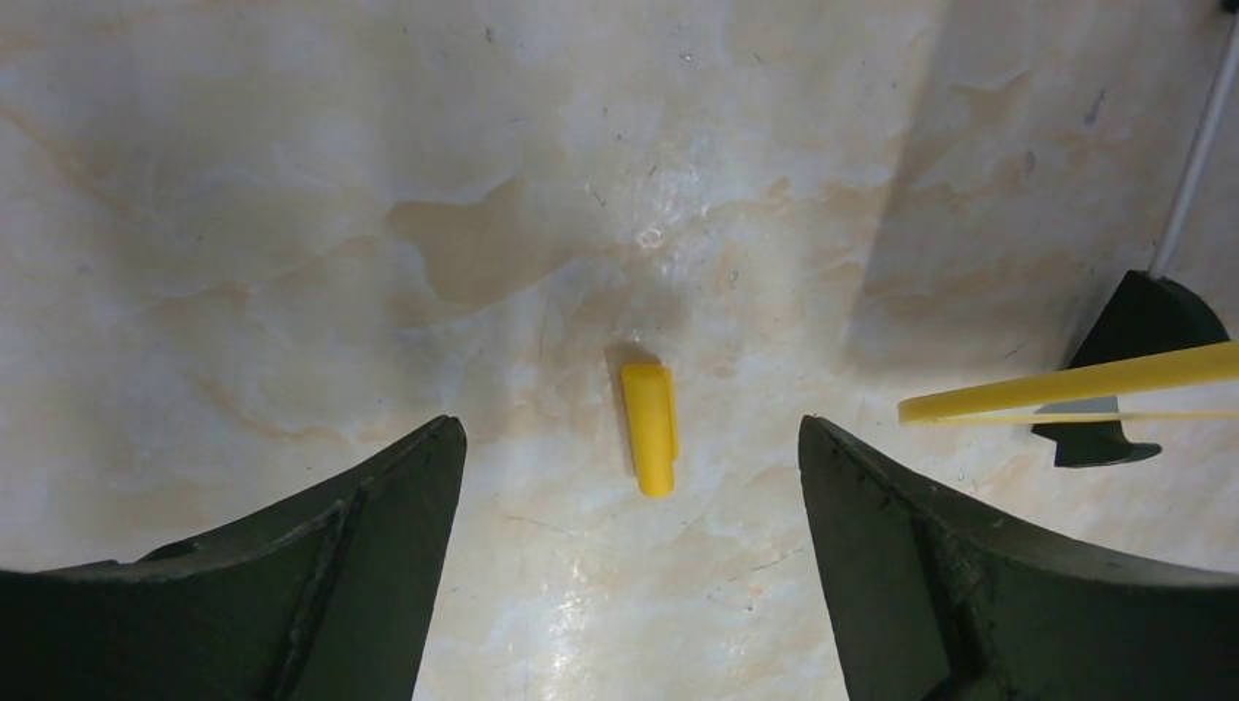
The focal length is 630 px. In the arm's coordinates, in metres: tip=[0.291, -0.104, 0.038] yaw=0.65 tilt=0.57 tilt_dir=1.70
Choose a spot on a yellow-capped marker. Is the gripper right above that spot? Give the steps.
Yellow-capped marker: at (647, 378)
Spot straight below the gripper: (598, 384)
Offset right in the image: about 0.011 m
Offset up in the image: about 0.004 m
Image right, in the arm's axes = (cos(yaw), sin(yaw)) = (cos(0.65), sin(0.65)) = (0.796, 0.605)
Image up, in the arm's axes = (-sin(yaw), cos(yaw)) = (-0.605, 0.796)
Move = offset right * image right + offset up * image up = 0.011 * (0.796, 0.605) + 0.004 * (-0.605, 0.796) = (0.006, 0.010) m
New position = tip + move = (0.291, -0.104) + (0.006, 0.010) = (0.297, -0.094) m
Distance to move = sqrt(0.006^2 + 0.010^2) = 0.012 m
Lined up (within 0.02 m)? 0.012 < 0.02, so yes
